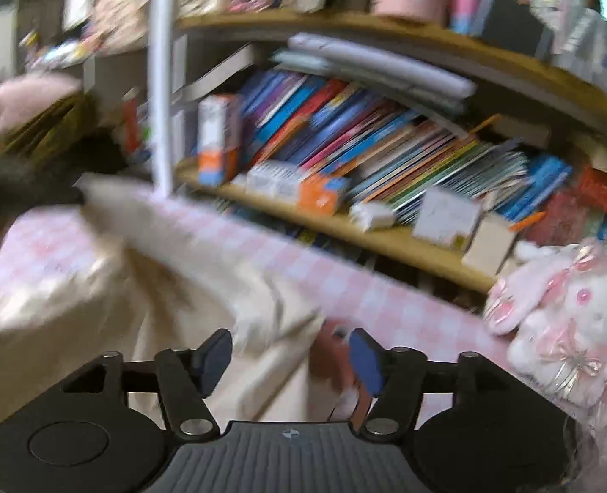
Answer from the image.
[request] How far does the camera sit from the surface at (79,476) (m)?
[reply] approximately 0.031m
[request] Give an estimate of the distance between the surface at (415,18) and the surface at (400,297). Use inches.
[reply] approximately 13.1in
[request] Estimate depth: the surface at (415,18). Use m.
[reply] approximately 0.261m
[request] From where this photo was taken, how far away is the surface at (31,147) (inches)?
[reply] approximately 16.7in
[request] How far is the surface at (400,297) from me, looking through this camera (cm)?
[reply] approximately 38.2cm
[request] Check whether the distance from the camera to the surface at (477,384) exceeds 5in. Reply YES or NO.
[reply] NO
